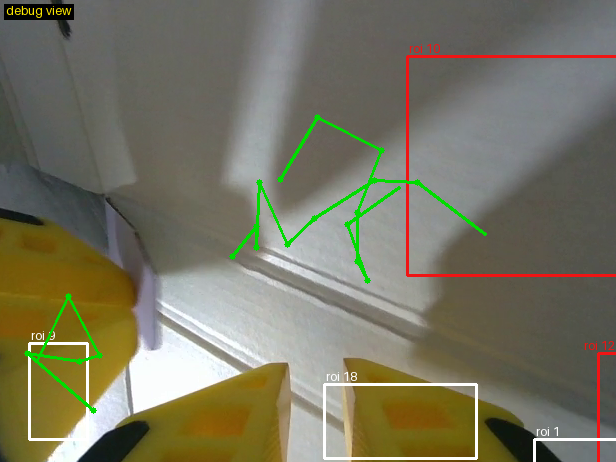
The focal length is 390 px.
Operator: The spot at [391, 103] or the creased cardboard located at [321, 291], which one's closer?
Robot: The spot at [391, 103]
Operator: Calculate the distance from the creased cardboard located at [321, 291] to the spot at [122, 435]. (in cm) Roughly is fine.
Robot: 5cm
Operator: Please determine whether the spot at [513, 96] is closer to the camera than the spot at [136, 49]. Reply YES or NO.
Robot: YES
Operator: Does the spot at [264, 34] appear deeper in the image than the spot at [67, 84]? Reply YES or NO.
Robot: NO
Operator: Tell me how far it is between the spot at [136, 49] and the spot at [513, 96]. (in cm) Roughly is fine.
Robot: 10cm
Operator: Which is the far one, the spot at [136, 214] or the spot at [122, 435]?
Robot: The spot at [136, 214]
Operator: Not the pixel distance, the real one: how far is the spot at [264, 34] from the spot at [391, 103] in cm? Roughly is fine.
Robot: 4cm
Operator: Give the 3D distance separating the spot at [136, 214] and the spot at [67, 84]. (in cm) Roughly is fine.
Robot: 5cm
